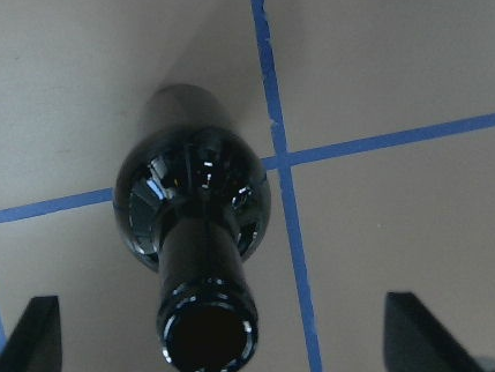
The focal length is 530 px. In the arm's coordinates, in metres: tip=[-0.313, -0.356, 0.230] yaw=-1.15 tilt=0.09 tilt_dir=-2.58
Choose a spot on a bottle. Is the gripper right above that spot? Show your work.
Bottle: at (190, 202)
Spot straight below the gripper: (218, 306)
Error right in the image: about -0.006 m
Error up in the image: about 0.013 m
Image right, in the arm's axes = (cos(yaw), sin(yaw)) = (cos(-1.15), sin(-1.15)) = (0.408, -0.913)
Image up, in the arm's axes = (-sin(yaw), cos(yaw)) = (0.913, 0.408)
Move = error right * image right + error up * image up = -0.006 * (0.408, -0.913) + 0.013 * (0.913, 0.408) = (0.009, 0.011) m
Goal = tip + move = (-0.313, -0.356) + (0.009, 0.011) = (-0.304, -0.345) m
Distance to move = sqrt(0.009^2 + 0.011^2) = 0.014 m
Lined up (within 0.02 m)? 0.014 < 0.02, so yes
